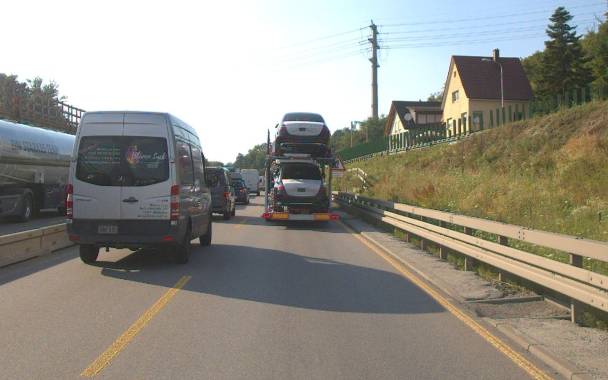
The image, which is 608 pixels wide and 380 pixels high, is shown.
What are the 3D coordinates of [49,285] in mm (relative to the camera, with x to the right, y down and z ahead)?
(-3699, 1327, 10344)

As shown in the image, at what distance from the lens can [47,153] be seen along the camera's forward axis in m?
26.3

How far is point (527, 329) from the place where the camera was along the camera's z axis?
24.1 feet

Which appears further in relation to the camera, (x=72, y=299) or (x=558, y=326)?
(x=72, y=299)

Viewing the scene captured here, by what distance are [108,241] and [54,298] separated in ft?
8.01

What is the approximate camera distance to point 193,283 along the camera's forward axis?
10735 millimetres

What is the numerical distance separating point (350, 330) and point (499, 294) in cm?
311

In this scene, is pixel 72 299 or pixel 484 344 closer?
pixel 484 344

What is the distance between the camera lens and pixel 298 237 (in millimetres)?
19704

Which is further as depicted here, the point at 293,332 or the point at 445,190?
the point at 445,190

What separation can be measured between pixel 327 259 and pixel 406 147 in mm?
45995

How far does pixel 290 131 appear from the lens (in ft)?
75.2

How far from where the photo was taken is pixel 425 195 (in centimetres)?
3079

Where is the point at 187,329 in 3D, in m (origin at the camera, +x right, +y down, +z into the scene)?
(-1.22, 1.39, 7.43)

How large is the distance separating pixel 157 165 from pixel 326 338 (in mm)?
5467

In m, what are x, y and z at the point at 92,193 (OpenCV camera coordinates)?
(-3.44, 0.06, 11.53)

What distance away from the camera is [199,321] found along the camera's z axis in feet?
25.7

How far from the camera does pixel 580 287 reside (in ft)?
23.1

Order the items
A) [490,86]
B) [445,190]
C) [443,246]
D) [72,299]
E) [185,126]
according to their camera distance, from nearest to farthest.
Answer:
[72,299]
[185,126]
[443,246]
[445,190]
[490,86]

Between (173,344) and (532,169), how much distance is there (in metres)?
28.3

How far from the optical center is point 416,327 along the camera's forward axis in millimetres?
7673

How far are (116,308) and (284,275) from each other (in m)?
3.76

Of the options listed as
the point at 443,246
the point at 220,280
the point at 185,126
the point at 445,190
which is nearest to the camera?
the point at 220,280
